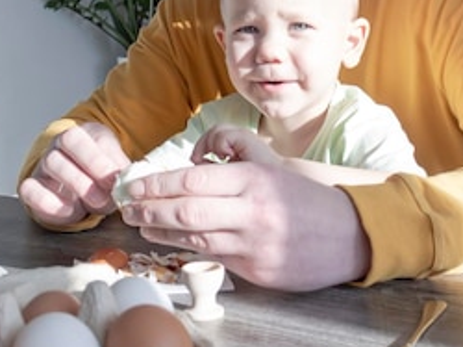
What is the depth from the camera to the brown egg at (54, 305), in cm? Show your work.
Edge pixels: (21, 312), (80, 303)
Actual size across the view ≈ 3.8 cm
Size in the image = √((80 - 21)² + (312 - 303)²) = 60 px
Focal length ≈ 940 px
Distance from the camera = focal length × actual size / size in the image = 940 × 3.8 / 60 = 59.5 cm
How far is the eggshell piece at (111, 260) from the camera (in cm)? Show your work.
Edge pixels: (91, 255), (128, 267)
Actual size across the view ≈ 3.7 cm
Size in the image = √((128 - 91)² + (267 - 255)²) = 39 px
Distance from the camera = focal length × actual size / size in the image = 940 × 3.7 / 39 = 89.2 cm
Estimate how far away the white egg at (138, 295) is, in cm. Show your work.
Edge pixels: (112, 295), (167, 295)
Actual size across the view ≈ 3.8 cm
Size in the image = 167 - 112 = 55 px
Distance from the camera = focal length × actual size / size in the image = 940 × 3.8 / 55 = 64.9 cm
